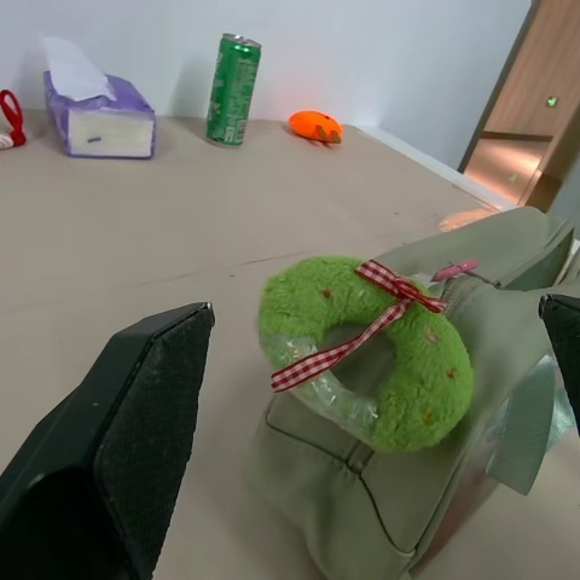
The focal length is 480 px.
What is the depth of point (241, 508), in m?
0.242
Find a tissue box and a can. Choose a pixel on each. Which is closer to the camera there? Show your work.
Tissue box: pixel (98, 119), depth ≈ 50.6 cm
Can: pixel (233, 88), depth ≈ 62.7 cm
Comparison: 50.6 < 62.7
Closer to the camera: tissue box
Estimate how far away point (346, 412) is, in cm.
16.8
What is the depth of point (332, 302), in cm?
17.4
